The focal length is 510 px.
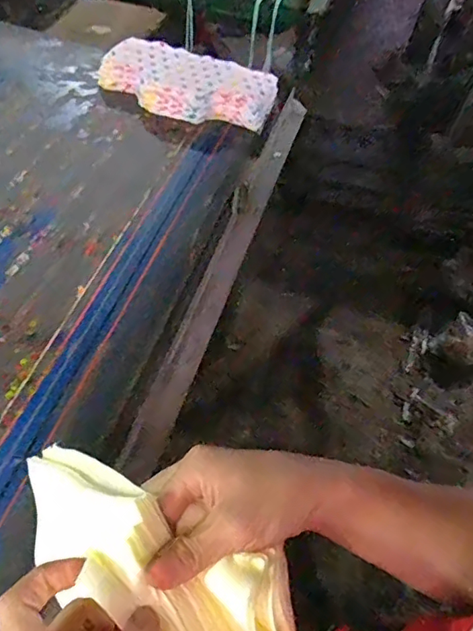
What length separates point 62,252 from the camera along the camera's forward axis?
0.751m

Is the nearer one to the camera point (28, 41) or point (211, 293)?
point (211, 293)

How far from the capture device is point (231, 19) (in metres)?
1.592

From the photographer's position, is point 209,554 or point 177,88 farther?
point 177,88

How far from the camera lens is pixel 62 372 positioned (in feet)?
2.081

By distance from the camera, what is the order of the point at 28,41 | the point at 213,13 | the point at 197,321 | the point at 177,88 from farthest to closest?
the point at 213,13 > the point at 28,41 > the point at 177,88 > the point at 197,321

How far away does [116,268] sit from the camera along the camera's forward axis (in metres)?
0.735

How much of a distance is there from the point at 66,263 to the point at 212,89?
46.8 cm

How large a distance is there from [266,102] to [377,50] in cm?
107.2

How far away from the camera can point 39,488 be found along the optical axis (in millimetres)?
483

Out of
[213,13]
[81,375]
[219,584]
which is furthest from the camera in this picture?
[213,13]

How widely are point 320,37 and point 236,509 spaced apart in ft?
6.348

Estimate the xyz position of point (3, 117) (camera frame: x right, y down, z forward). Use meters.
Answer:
(-0.434, -0.368, 0.949)

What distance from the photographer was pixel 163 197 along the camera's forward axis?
2.829 ft

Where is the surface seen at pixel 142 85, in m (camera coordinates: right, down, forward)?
(-0.181, -0.442, 0.978)

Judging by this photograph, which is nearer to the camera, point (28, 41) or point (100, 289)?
point (100, 289)

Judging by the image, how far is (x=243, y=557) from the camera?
0.992 ft

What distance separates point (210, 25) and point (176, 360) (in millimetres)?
1358

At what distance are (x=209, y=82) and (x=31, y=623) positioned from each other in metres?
0.943

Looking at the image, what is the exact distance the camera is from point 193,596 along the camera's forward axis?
0.299m

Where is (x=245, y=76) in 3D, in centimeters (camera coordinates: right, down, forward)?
(1.8, -48.4, 103.2)

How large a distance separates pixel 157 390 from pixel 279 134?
55.3cm

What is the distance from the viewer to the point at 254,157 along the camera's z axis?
92.6cm
